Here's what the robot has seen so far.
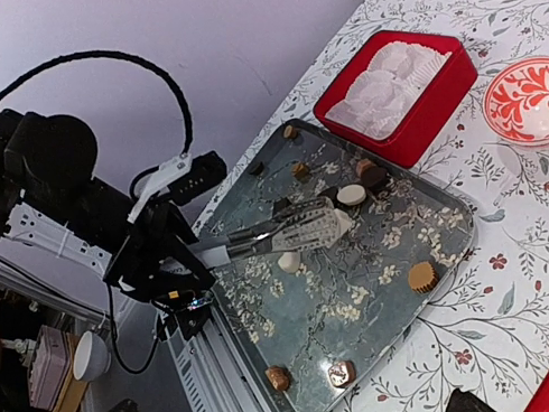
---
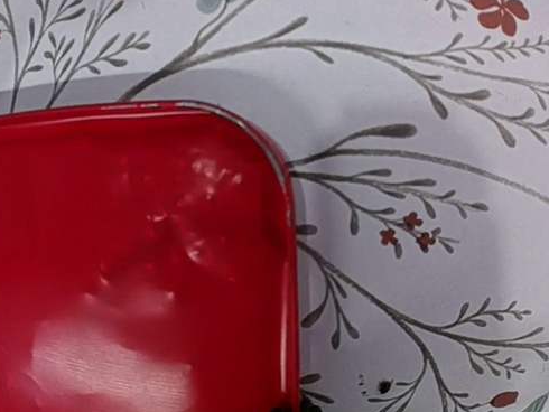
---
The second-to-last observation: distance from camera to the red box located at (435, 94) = 41.8cm
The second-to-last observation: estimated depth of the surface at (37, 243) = 50.8cm
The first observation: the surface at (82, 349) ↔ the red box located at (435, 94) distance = 87.0cm
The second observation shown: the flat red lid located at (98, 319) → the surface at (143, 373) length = 1.8cm
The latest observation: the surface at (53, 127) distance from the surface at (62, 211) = 2.2cm
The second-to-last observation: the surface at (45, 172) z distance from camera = 24.4cm
